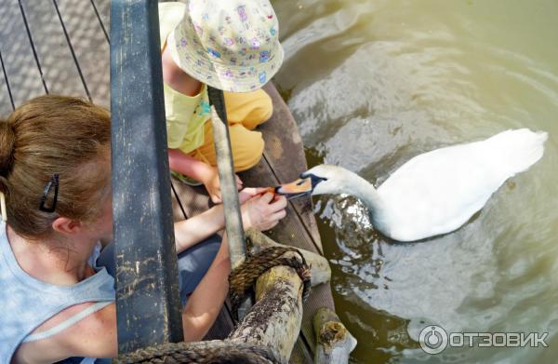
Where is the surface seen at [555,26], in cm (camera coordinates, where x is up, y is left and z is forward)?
(96, -171, 292)

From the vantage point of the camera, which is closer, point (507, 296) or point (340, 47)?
point (507, 296)

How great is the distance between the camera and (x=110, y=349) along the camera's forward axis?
1204 mm

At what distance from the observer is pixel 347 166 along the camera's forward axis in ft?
8.71

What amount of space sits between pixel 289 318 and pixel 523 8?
282 centimetres

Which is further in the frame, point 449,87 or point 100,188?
point 449,87

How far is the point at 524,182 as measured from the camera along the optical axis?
256 centimetres

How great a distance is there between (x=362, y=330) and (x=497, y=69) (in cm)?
180

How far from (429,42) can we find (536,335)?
181cm

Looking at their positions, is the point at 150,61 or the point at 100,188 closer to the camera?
the point at 150,61

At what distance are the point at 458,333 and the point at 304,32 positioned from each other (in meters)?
2.06

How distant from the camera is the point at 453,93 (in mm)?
2834

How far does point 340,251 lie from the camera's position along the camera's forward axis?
239cm

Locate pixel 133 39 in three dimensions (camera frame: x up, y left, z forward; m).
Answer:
(0.30, 0.31, 1.00)

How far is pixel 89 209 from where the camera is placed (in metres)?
1.15

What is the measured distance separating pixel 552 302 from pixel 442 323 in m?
0.56

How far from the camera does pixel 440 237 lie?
2445mm

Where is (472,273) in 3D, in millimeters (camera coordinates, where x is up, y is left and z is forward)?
(-459, -976, 2373)

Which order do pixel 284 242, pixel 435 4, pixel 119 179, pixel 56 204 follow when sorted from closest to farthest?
pixel 119 179 → pixel 56 204 → pixel 284 242 → pixel 435 4

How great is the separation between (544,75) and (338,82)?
48.0 inches

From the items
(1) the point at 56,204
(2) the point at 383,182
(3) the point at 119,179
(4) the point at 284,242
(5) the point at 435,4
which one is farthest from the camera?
(5) the point at 435,4

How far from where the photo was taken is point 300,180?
1.83 meters

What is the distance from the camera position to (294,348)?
1.80m
